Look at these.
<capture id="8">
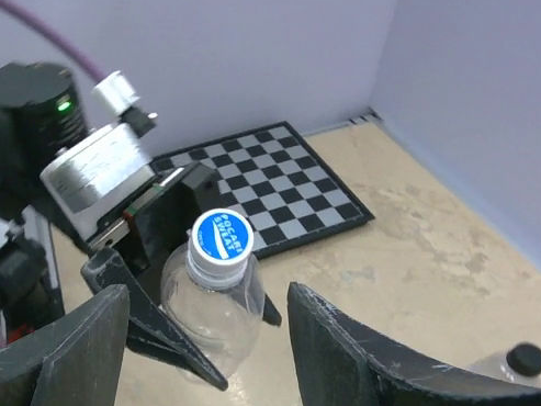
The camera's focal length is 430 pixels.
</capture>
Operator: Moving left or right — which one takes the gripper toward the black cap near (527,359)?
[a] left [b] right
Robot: b
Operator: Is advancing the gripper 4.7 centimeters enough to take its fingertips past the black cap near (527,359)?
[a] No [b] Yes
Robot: a
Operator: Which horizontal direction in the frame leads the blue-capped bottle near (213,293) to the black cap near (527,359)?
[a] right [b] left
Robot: a
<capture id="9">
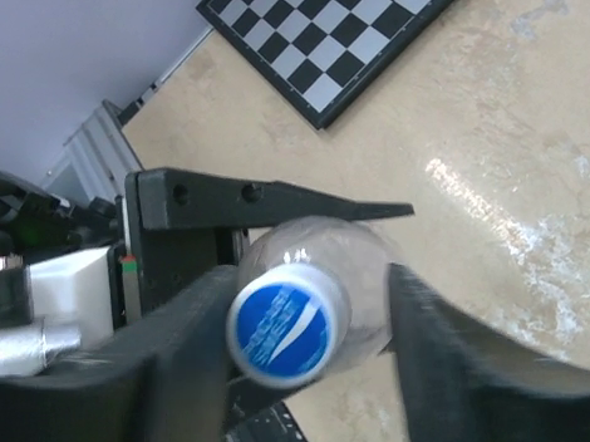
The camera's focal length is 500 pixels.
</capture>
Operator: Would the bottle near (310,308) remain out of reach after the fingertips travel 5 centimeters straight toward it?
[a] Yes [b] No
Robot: b
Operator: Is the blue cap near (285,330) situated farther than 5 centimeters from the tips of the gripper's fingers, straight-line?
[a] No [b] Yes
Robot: a
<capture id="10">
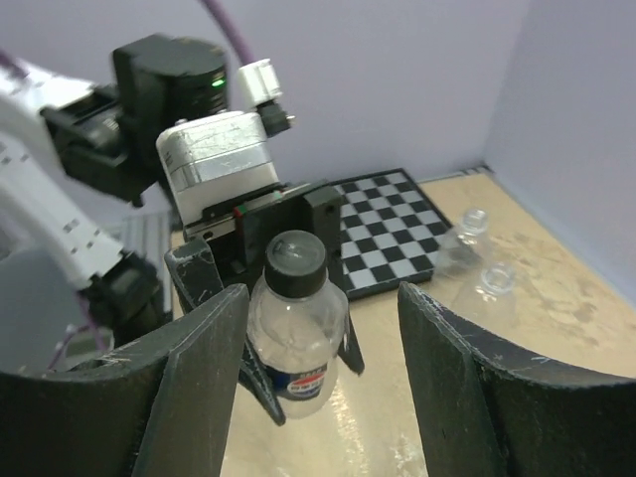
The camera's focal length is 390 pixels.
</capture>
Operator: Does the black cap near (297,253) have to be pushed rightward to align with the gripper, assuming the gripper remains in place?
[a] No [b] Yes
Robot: b
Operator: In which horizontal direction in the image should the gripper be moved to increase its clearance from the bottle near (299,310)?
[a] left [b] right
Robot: b
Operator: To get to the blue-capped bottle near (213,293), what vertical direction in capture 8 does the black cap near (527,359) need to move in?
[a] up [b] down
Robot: a
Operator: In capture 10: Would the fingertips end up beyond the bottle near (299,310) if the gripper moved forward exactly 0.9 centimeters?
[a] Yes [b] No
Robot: b
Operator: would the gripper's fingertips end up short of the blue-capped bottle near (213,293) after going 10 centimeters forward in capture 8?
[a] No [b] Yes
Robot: a
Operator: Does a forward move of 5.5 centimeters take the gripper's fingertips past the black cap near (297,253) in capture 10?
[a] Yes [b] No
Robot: a
